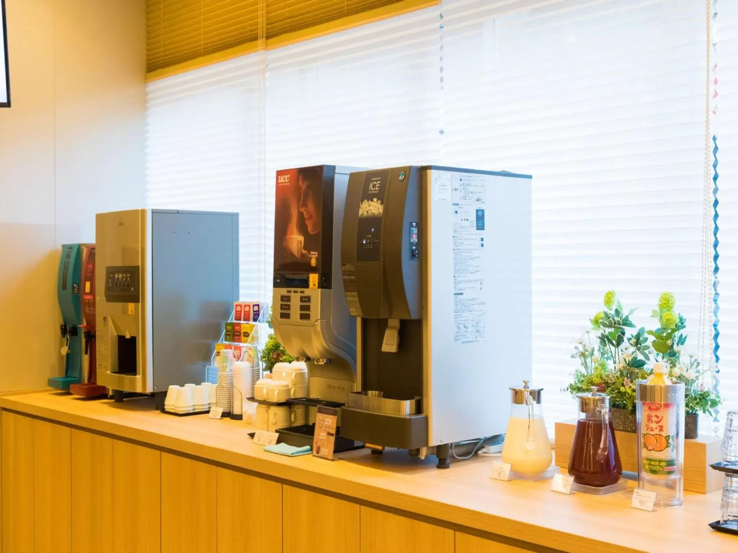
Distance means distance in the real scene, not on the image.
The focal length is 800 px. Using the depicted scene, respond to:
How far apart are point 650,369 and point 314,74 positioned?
203 centimetres

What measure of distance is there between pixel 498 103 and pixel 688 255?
0.87 meters

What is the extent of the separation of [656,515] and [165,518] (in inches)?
68.2

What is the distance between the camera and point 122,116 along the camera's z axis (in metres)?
4.27

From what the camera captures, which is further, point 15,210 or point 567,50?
point 15,210

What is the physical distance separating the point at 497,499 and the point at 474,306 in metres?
0.59

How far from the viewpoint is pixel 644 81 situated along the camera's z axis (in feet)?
7.93

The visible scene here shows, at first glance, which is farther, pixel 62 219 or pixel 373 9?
pixel 62 219

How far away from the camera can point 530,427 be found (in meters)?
2.15

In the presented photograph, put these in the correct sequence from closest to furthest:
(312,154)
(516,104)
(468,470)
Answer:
1. (468,470)
2. (516,104)
3. (312,154)

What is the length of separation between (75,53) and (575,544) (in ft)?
11.6

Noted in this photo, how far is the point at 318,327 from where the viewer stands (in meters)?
2.52

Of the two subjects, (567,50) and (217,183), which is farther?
(217,183)

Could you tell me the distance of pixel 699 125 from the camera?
2297 mm

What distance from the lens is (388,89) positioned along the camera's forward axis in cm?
321

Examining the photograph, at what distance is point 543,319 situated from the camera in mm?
2668

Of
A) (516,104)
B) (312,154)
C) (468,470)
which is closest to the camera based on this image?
(468,470)

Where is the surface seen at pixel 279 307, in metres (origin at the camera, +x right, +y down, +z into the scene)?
(-0.30, 0.10, 2.65)

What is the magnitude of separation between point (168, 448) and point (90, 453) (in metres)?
0.57

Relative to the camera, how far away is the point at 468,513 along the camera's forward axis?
6.05 ft

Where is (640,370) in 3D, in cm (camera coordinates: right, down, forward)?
(74, 26, 216)

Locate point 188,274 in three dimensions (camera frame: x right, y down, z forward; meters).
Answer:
(-0.77, -0.01, 3.41)

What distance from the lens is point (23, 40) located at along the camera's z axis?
12.7 ft
